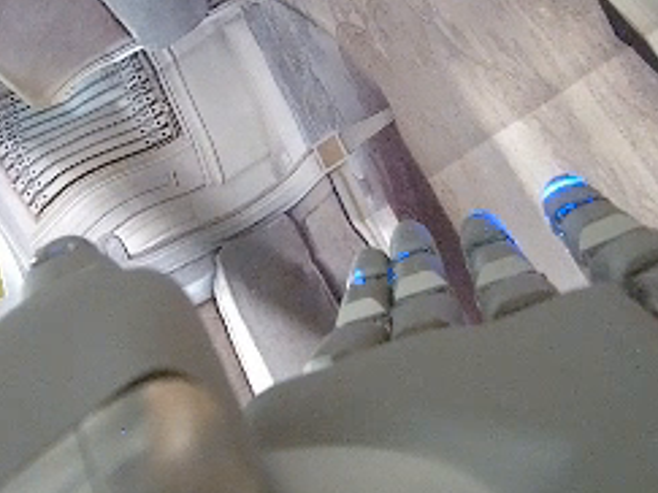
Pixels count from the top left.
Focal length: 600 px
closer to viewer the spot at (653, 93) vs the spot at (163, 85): the spot at (653, 93)
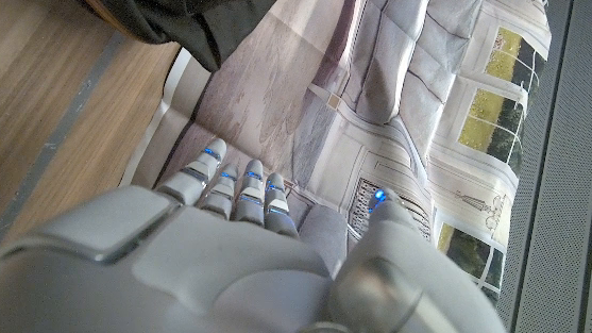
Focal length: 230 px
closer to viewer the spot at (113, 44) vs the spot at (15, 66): the spot at (15, 66)
